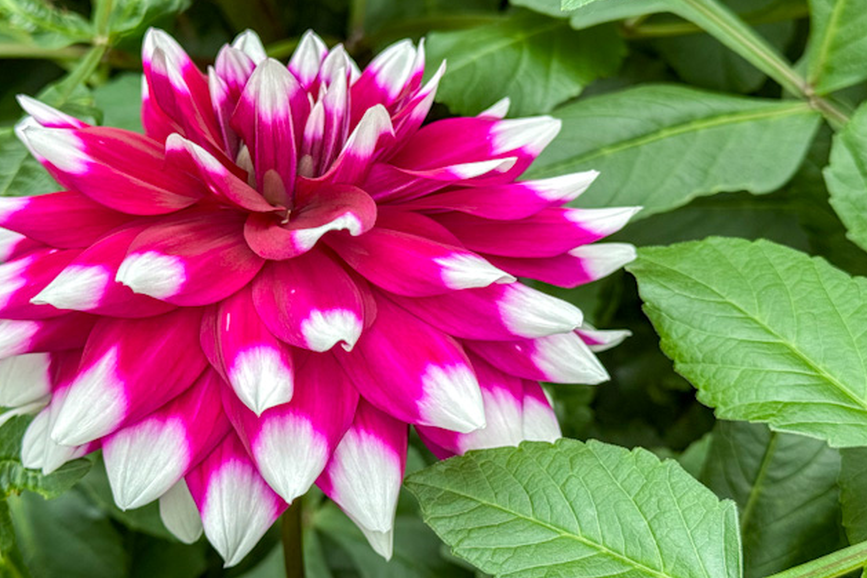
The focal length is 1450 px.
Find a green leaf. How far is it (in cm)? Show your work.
Location: (586, 520)
Opposite edges: (410, 487), (740, 551)
Size in the image = √((740 - 410)² + (551 - 487)²) = 336 px
Actual size ≈ 6.6 cm
Depth = focal length × actual size / size in the image = 1450 × 6.6 / 336 = 28.5 cm
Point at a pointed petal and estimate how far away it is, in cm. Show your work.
Location: (536, 231)
Opposite edges: (440, 222), (637, 211)
Size in the image = √((637 - 440)² + (222 - 211)²) = 197 px
Actual size ≈ 4.2 cm
Depth = focal length × actual size / size in the image = 1450 × 4.2 / 197 = 30.9 cm
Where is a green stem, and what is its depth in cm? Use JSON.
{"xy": [749, 46], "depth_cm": 38.2}
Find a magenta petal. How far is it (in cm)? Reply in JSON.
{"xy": [42, 215], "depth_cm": 30.2}
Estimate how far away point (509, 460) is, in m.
0.29
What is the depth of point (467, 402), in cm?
28.1
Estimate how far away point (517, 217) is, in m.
0.30
